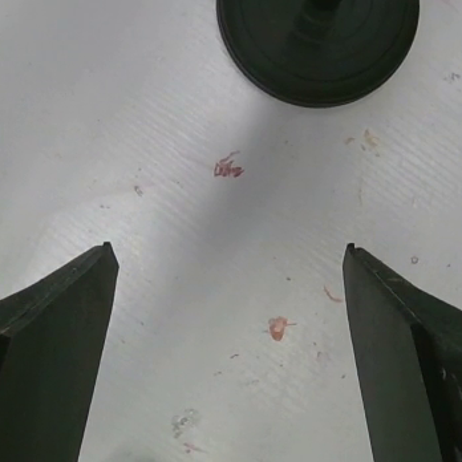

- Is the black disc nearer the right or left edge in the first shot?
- Right
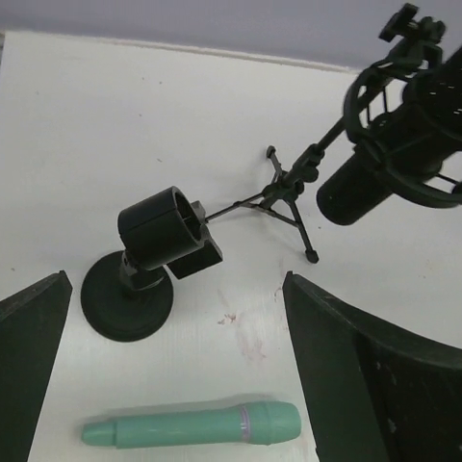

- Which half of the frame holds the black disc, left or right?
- Left
